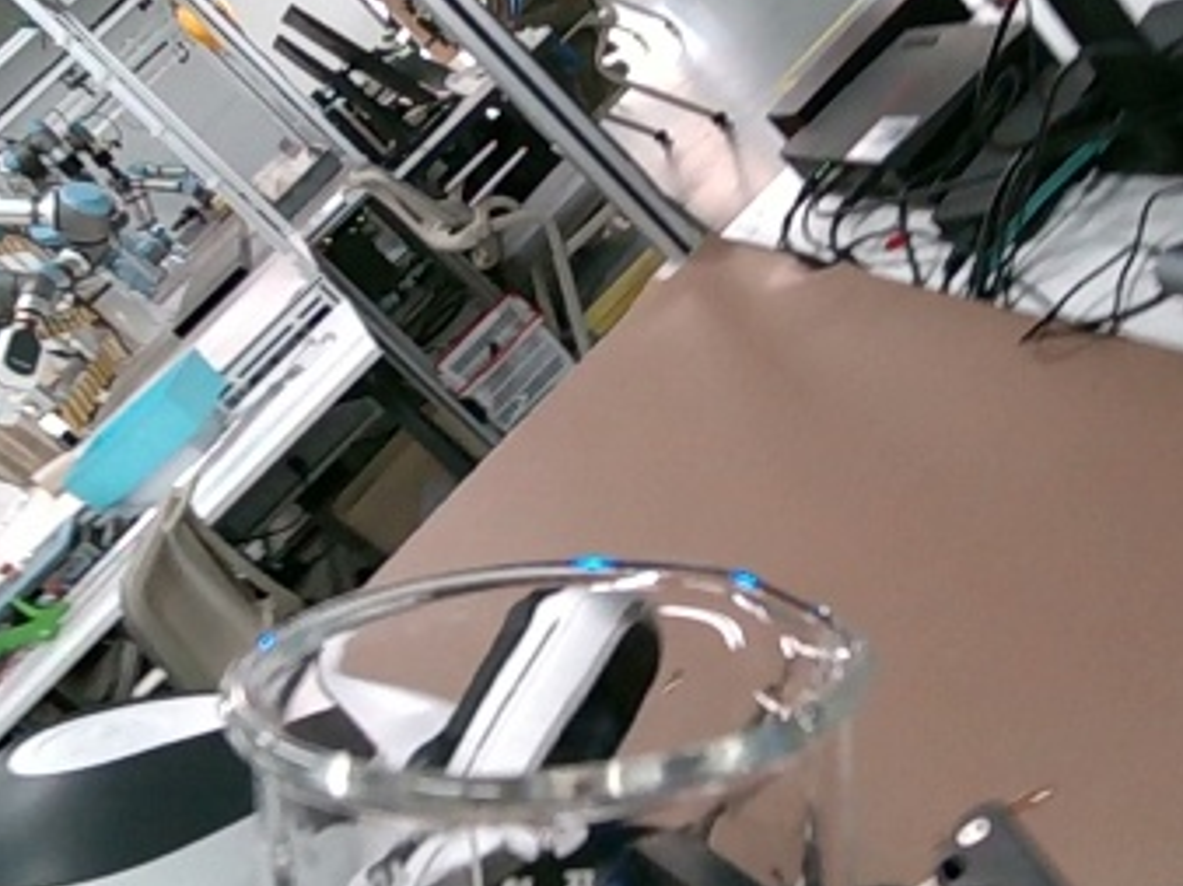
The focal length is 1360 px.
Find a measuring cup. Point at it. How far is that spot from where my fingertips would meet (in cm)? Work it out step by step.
Where the fingertips would meet: at (618, 835), depth: about 16.4 cm
Measuring cup: at (554, 835), depth: about 10.0 cm
Forward = object depth - fingertip depth = 10.0 - 16.4 = -6.4 cm
Right of the fingertips: about -0.1 cm
Down from the fingertips: about -2.3 cm
Straight-line distance = sqrt(forward^2 + right^2 + down^2) = sqrt((-6.4)^2 + (-0.1)^2 + (-2.3)^2) = 6.8 cm
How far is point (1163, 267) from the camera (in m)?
0.778
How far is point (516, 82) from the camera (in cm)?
133.1
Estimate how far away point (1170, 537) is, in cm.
63.6
